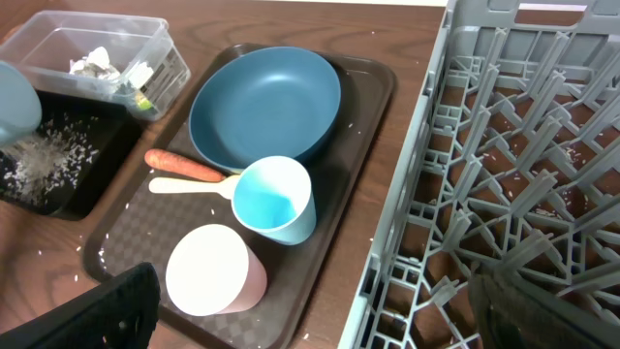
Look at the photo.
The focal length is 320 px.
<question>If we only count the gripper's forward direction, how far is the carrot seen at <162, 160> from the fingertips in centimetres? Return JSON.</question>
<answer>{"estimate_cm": 31.7}</answer>
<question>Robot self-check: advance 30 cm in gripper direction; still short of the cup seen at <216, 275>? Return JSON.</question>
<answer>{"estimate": false}</answer>
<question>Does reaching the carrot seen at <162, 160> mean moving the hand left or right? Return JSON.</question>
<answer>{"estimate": "left"}</answer>
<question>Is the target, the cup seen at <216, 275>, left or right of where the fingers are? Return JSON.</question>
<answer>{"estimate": "left"}</answer>
